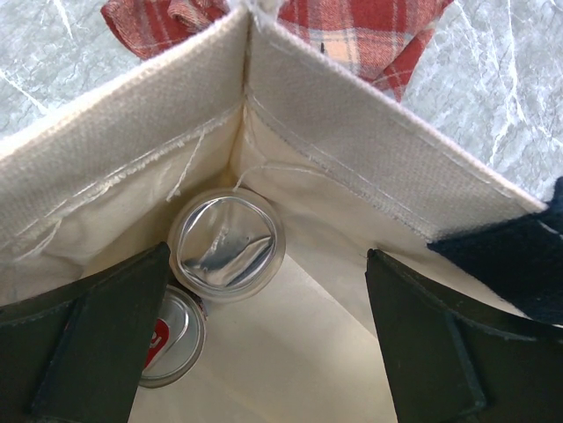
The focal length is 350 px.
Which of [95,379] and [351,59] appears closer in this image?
[95,379]

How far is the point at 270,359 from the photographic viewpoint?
0.998 ft

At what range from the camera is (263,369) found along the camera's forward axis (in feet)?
0.992

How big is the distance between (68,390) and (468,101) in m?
0.406

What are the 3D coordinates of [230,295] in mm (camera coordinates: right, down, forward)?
(-23, 38, 159)

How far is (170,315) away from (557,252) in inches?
6.07

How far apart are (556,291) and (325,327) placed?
0.255 m

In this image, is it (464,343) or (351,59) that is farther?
(351,59)

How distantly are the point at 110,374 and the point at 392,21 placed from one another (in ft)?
1.111

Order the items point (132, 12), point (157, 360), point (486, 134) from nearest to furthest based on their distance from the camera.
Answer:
point (157, 360) < point (132, 12) < point (486, 134)

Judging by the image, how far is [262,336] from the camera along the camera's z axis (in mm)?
304

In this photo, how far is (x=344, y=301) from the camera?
0.308 meters

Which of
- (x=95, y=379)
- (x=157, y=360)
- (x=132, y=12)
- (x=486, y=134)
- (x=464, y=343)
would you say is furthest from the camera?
(x=486, y=134)

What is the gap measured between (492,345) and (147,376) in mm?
159

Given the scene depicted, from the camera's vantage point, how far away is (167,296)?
0.168 m

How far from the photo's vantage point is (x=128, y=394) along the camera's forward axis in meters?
0.112

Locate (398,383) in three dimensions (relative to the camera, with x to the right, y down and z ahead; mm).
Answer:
(37, 53, 107)

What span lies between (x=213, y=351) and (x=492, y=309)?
10.12 inches

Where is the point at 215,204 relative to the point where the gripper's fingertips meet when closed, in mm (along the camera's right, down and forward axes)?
(-24, -22, 8)

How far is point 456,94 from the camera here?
1.171 ft

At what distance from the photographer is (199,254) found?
15.6 cm

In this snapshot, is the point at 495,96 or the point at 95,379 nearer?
the point at 95,379

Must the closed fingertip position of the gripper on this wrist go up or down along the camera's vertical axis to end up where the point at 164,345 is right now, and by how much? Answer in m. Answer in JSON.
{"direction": "down", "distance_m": 0.047}

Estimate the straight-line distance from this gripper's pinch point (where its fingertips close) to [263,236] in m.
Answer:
0.014

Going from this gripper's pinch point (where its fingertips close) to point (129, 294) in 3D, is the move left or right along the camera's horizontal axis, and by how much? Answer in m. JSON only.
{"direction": "left", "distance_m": 0.043}

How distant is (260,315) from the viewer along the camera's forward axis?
1.002 feet

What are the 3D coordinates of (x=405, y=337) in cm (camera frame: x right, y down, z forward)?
(3.7, 3.6, 10.1)
